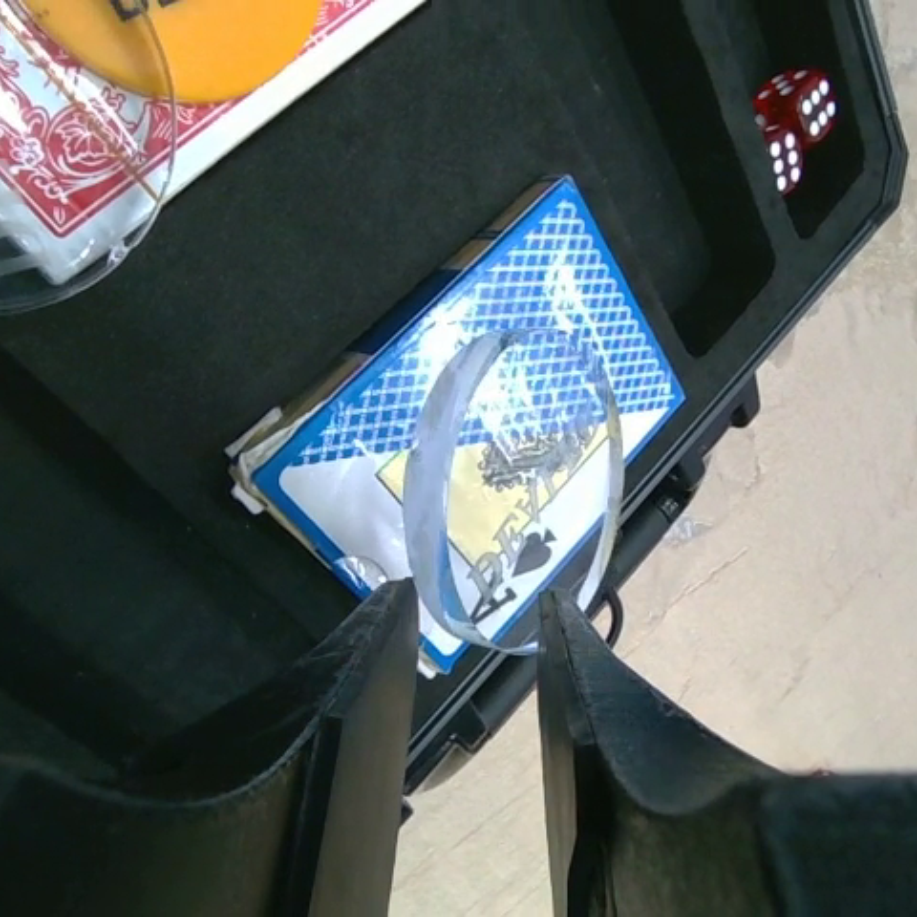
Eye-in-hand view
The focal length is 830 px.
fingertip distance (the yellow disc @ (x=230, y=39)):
101 millimetres
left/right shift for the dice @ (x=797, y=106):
85 millimetres right
